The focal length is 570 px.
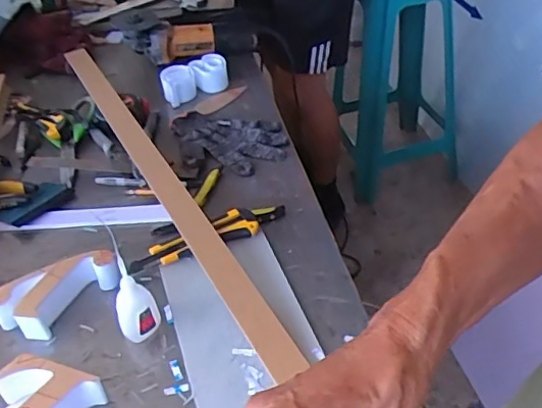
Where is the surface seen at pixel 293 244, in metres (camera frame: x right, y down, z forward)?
(0.029, 0.051, 0.722)

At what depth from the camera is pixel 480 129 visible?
1968 millimetres

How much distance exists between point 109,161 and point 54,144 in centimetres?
11.2

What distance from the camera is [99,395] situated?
55.6 centimetres

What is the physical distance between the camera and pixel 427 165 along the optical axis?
1.908 m

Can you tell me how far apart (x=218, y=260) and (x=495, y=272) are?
39.2 cm

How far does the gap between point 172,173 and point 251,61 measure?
0.416 metres

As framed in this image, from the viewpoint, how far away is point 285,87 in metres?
1.497

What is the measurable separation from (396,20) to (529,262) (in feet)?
4.923

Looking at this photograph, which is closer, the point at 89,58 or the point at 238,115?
the point at 238,115

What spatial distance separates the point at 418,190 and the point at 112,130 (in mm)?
1242

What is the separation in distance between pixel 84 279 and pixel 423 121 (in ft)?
5.993

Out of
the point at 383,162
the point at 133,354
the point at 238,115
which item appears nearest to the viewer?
the point at 133,354

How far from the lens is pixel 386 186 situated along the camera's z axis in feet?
6.369

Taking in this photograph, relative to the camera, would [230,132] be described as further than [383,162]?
No

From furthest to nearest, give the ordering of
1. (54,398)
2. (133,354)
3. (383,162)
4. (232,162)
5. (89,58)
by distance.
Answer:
(383,162)
(89,58)
(232,162)
(133,354)
(54,398)

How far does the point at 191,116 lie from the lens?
934mm

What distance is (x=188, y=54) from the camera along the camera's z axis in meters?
1.109

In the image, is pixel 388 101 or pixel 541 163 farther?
pixel 388 101

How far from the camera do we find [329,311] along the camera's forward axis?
63.2 cm

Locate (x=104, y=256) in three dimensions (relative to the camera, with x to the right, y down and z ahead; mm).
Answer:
(-195, 61, 661)

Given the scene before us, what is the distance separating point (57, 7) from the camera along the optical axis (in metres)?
1.288

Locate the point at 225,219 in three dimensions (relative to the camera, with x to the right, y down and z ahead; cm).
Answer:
(-5.8, 2.0, 72.1)
